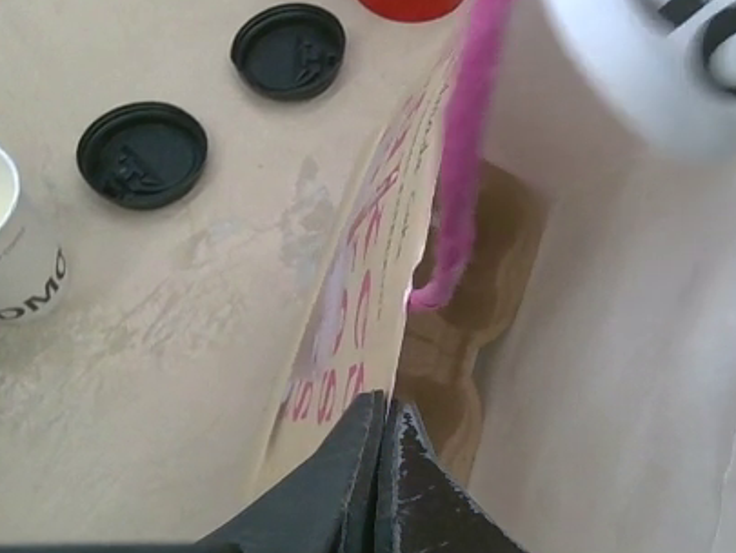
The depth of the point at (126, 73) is 59 cm.
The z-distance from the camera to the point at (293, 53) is 58 cm.
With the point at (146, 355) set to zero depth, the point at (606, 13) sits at -34 cm.
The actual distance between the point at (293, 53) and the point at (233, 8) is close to 8 cm.
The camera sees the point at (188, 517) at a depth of 43 cm.
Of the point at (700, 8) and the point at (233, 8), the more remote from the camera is the point at (233, 8).
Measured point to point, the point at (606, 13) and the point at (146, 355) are 41 cm apart.
